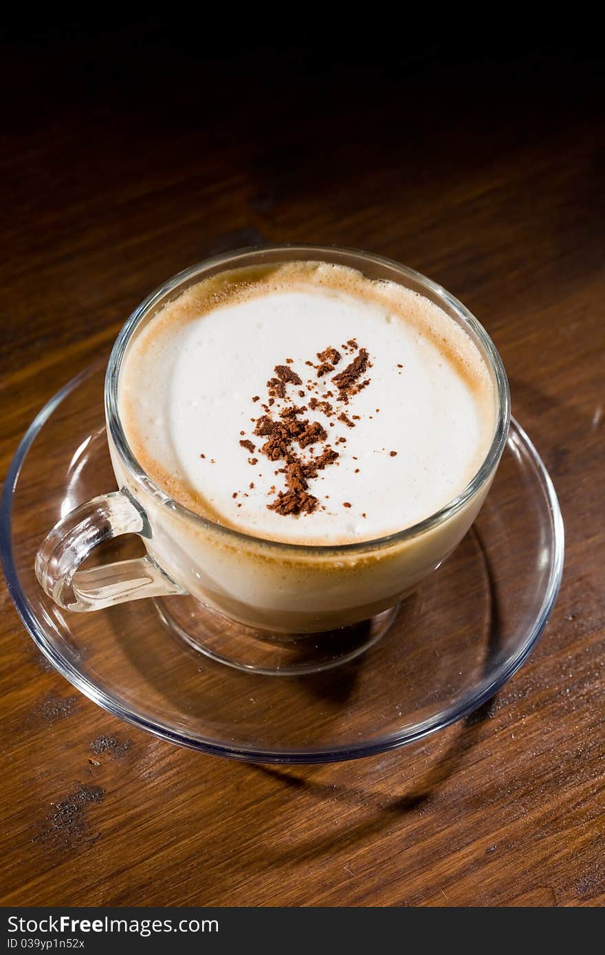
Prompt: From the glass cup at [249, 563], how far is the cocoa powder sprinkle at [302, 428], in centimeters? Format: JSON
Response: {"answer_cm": 4.2}

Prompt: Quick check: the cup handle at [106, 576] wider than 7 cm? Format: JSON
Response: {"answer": false}

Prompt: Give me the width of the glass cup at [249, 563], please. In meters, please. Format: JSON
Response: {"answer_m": 0.095}

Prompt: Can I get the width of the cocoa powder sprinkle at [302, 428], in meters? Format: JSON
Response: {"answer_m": 0.030}

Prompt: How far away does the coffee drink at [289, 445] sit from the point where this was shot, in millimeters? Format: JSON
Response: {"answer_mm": 386}

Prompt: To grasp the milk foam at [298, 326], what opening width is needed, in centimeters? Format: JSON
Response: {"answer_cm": 9.2}

